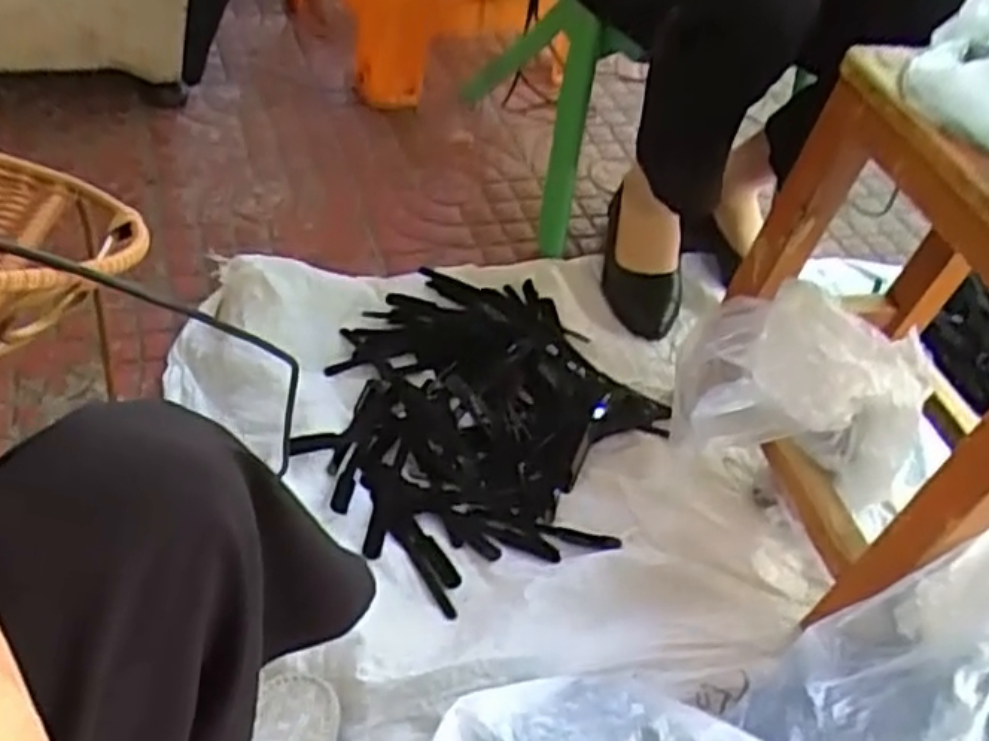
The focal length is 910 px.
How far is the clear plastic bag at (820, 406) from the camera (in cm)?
77.3
